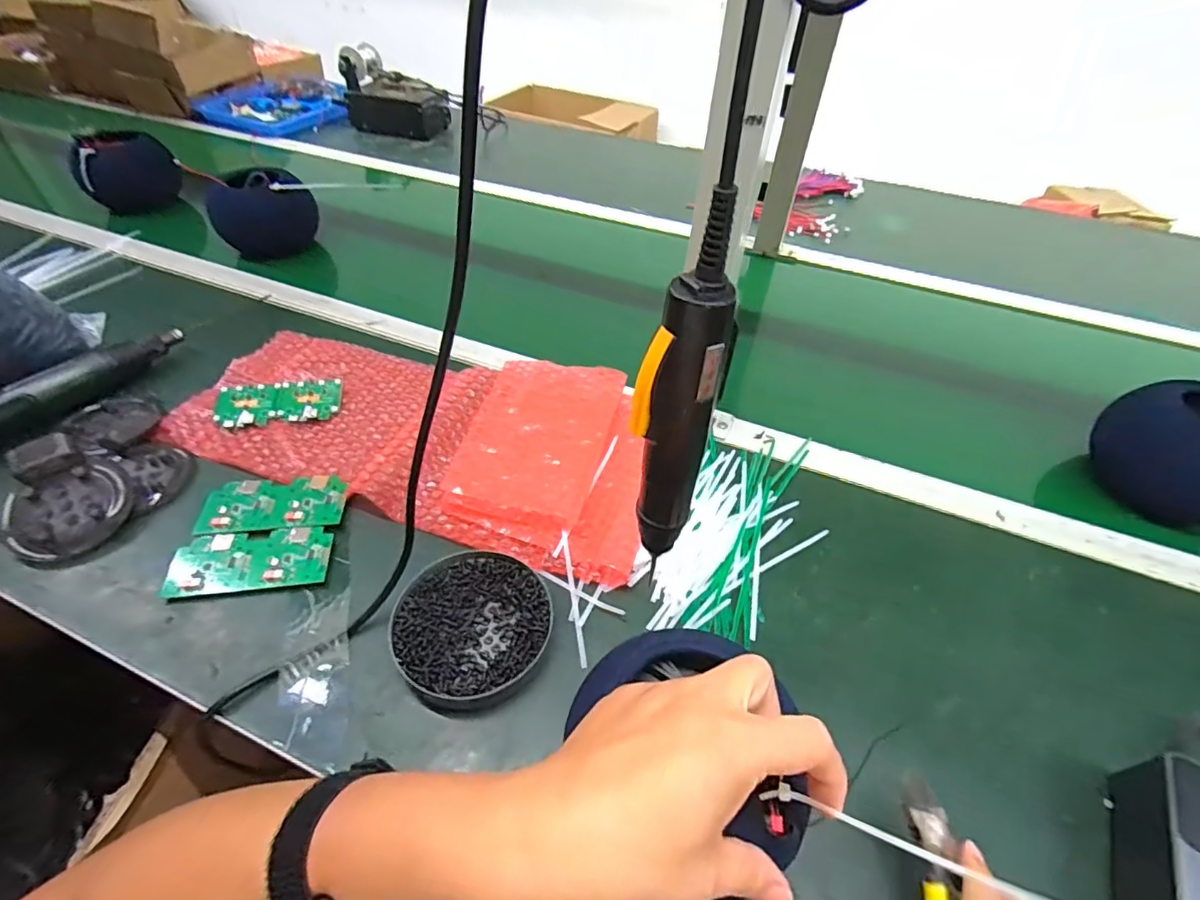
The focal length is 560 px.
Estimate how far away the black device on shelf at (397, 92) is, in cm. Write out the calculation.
Opposite edges: (338, 52), (450, 124)
Actual size across the line of sight ≈ 27.5 cm
Size in the image = √((450 - 338)² + (124 - 52)²) = 133 px
Depth = focal length × actual size / size in the image = 560 × 27.5 / 133 = 115.8 cm
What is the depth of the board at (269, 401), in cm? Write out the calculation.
Opposite edges: (212, 409), (342, 399)
Actual size across the line of sight ≈ 13.1 cm
Size in the image = √((342 - 212)² + (409 - 399)²) = 130 px
Depth = focal length × actual size / size in the image = 560 × 13.1 / 130 = 56.4 cm
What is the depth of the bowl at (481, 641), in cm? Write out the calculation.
Opposite edges: (389, 629), (551, 629)
Actual size across the line of sight ≈ 11.9 cm
Size in the image = 551 - 389 = 162 px
Depth = focal length × actual size / size in the image = 560 × 11.9 / 162 = 41.1 cm
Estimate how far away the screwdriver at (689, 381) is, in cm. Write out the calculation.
Opposite edges: (718, 246), (643, 547)
Actual size across the line of sight ≈ 16.2 cm
Size in the image = √((718 - 643)² + (547 - 246)²) = 310 px
Depth = focal length × actual size / size in the image = 560 × 16.2 / 310 = 29.3 cm
